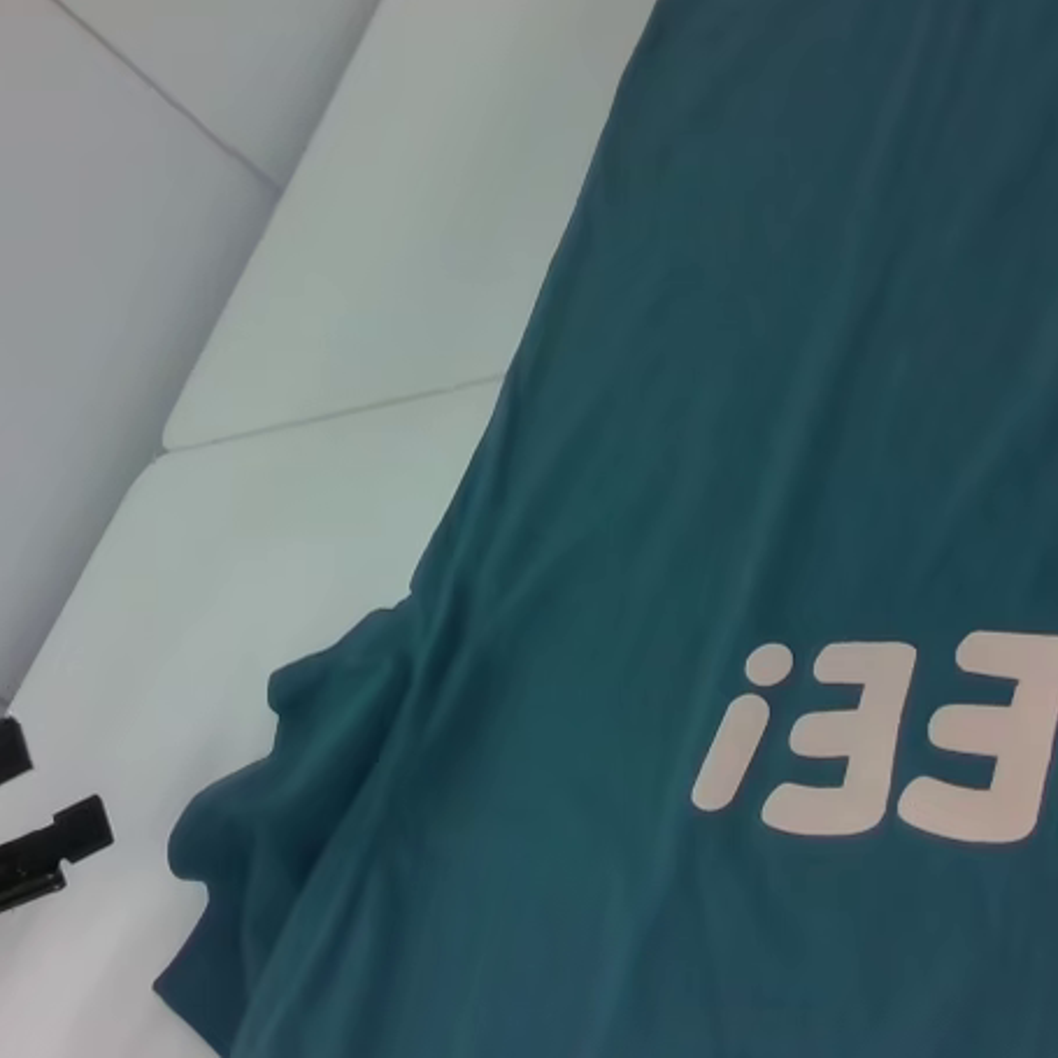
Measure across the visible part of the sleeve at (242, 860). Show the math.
True size ≈ 16.1 cm
Opposite edges: (170, 1004), (366, 619)
Size in pixels = √((366 − 170)² + (1004 − 619)²) = 432 px
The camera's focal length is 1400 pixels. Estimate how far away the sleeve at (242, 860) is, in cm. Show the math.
Distance from the camera = focal length × true size ÷ size in pixels = 1400 × 16.1 ÷ 432 = 52.2 cm
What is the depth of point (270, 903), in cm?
50.5
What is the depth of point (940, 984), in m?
0.32
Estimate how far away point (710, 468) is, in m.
0.46
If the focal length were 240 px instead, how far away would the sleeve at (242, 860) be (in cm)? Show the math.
Distance from the camera = focal length × true size ÷ size in pixels = 240 × 16.1 ÷ 432 = 8.9 cm
